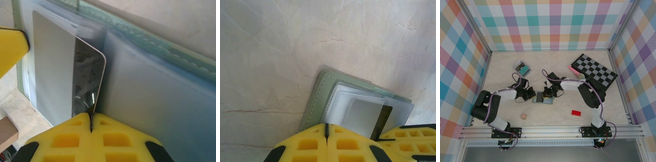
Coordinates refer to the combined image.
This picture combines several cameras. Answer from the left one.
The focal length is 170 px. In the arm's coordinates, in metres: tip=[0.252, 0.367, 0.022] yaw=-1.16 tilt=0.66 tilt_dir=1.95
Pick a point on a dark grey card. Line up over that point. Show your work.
Dark grey card: at (88, 80)
Going straight down, the gripper lands at: (99, 115)
Gap right in the picture ~ -0.005 m
Gap up in the picture ~ 0.023 m
Picture right, in the arm's axes = (cos(yaw), sin(yaw)) = (cos(-1.16), sin(-1.16)) = (0.399, -0.917)
Picture up, in the arm's axes = (-sin(yaw), cos(yaw)) = (0.917, 0.399)
Move = gap right * picture right + gap up * picture up = -0.005 * (0.399, -0.917) + 0.023 * (0.917, 0.399) = (0.019, 0.014) m
New position = tip + move = (0.252, 0.367) + (0.019, 0.014) = (0.271, 0.381) m
Distance to move = sqrt(0.019**2 + 0.014**2) = 0.024 m
Lined up to begin with (within 0.02 m)? 0.024 >= 0.02, so no
